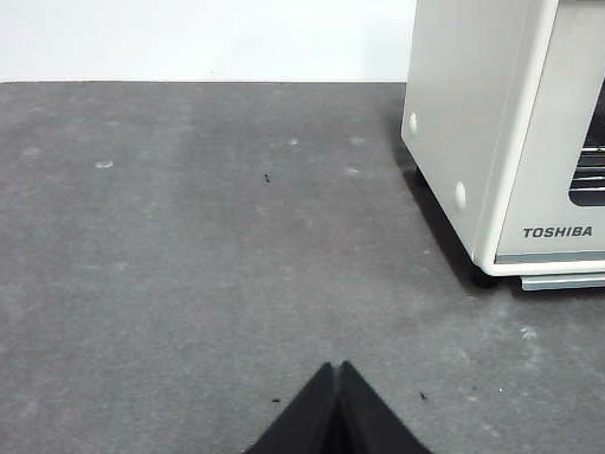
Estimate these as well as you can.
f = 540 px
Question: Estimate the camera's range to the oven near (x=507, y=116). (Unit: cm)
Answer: 26.6 centimeters

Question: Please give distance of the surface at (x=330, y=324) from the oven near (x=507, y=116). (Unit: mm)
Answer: 150 millimeters

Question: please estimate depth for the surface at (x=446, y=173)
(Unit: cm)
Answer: 36.0 centimeters

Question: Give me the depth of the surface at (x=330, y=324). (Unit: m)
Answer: 0.315 meters

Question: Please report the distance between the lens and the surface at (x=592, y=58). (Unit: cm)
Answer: 24.4 centimeters

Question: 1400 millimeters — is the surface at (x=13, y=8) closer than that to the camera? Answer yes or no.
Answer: Yes

